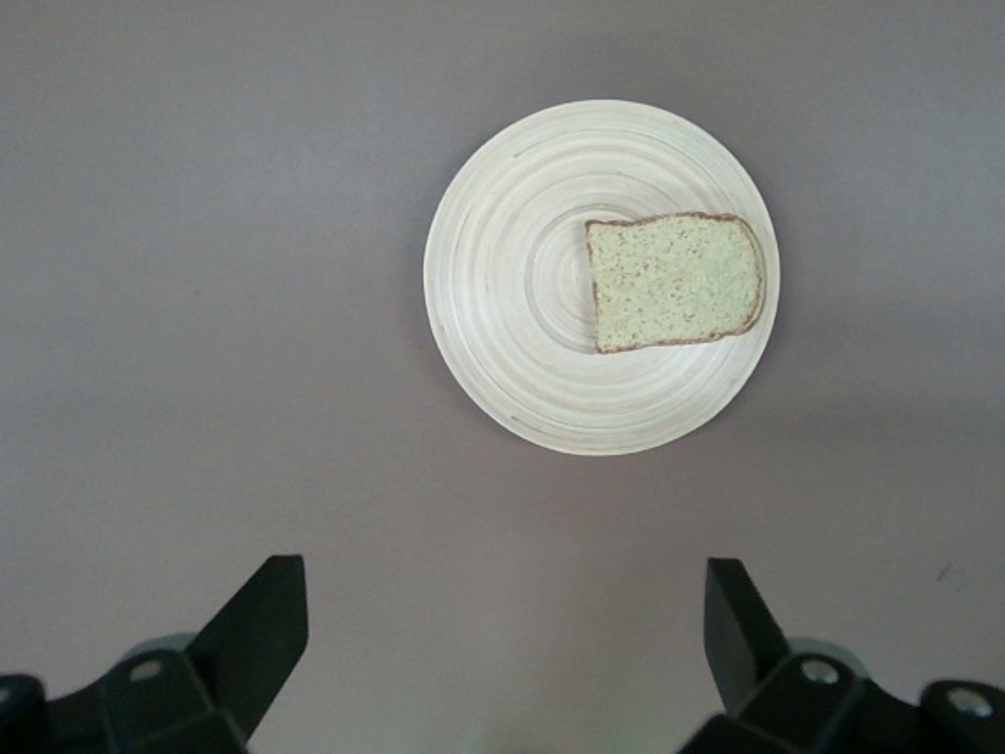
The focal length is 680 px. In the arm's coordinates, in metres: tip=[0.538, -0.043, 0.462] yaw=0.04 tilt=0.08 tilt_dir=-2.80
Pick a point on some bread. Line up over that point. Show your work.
Bread: at (676, 277)
Spot straight below the gripper: (575, 353)
Error right in the image: about 0.089 m
Error up in the image: about 0.068 m
Image right, in the arm's axes = (cos(yaw), sin(yaw)) = (cos(0.04), sin(0.04)) = (0.999, 0.040)
Image up, in the arm's axes = (-sin(yaw), cos(yaw)) = (-0.040, 0.999)
Move = error right * image right + error up * image up = 0.089 * (0.999, 0.040) + 0.068 * (-0.040, 0.999) = (0.086, 0.071) m
New position = tip + move = (0.538, -0.043) + (0.086, 0.071) = (0.624, 0.028) m
Distance to move = sqrt(0.086^2 + 0.071^2) = 0.112 m
Lined up already (within 0.02 m)? 0.112 >= 0.02, so no
